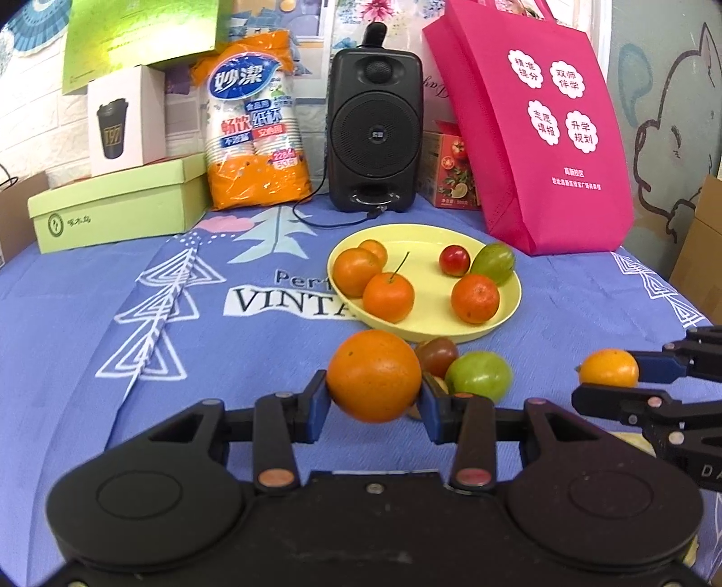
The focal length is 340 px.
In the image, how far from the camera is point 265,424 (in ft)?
0.270

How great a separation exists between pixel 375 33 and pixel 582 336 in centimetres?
45.9

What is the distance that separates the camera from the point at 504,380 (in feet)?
0.624

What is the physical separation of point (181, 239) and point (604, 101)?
690 mm

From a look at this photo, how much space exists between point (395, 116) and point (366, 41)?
0.145 m

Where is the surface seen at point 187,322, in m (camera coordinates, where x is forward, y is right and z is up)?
(0.243, -0.151, -0.020)

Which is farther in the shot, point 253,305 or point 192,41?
point 192,41

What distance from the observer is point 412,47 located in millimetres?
442

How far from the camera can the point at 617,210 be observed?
1.427 ft

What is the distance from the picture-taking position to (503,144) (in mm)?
353

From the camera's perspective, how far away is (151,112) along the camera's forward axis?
0.351m

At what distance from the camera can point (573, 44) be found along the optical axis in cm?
38.8

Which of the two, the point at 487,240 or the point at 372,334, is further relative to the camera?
the point at 487,240

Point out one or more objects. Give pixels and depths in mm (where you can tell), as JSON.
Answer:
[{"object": "dark tomato", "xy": [437, 354], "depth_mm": 214}, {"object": "black speaker", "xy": [373, 135], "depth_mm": 402}, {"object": "yellow plate", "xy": [432, 330]}, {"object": "pink bag", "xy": [541, 132], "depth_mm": 385}, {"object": "green box", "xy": [118, 202], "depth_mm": 328}]

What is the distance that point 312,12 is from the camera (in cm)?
37.9

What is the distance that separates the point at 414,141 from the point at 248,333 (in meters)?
0.328

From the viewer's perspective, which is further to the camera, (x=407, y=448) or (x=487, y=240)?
(x=487, y=240)

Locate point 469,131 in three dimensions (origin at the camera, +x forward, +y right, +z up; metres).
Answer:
(0.405, 0.130, 0.226)
